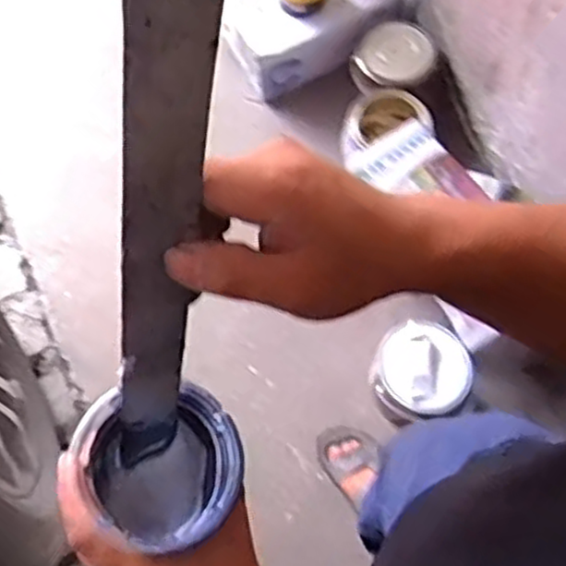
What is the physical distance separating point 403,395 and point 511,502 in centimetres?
91.0

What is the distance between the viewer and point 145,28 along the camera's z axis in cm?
22.5

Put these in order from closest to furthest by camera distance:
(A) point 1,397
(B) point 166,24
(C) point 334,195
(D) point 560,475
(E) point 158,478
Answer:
1. (B) point 166,24
2. (C) point 334,195
3. (D) point 560,475
4. (E) point 158,478
5. (A) point 1,397

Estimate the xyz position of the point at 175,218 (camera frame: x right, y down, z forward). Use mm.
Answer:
(-43, -26, 294)

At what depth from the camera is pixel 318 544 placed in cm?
137.2

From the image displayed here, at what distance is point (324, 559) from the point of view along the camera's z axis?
1.369 m

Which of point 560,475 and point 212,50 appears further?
point 560,475

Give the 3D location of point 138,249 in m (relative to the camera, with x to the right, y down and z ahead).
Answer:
(-0.060, -0.014, 0.303)

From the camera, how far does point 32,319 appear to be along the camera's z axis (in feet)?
5.019

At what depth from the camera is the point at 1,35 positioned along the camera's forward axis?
1.743 meters

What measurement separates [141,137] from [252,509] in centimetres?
119.3

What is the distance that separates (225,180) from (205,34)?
6.7cm

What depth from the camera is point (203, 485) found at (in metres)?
0.435

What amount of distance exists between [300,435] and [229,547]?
3.362 ft

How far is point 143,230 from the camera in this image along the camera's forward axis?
0.294 m

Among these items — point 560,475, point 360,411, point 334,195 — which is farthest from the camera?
point 360,411

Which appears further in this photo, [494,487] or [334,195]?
[494,487]

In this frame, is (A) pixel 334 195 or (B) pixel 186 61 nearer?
(B) pixel 186 61

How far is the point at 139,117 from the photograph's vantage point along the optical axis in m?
0.251

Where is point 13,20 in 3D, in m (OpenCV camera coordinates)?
(-0.657, -0.640, 1.760)

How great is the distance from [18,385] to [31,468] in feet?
0.693

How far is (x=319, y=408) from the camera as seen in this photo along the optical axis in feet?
4.618

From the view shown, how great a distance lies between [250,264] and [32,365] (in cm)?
129.5
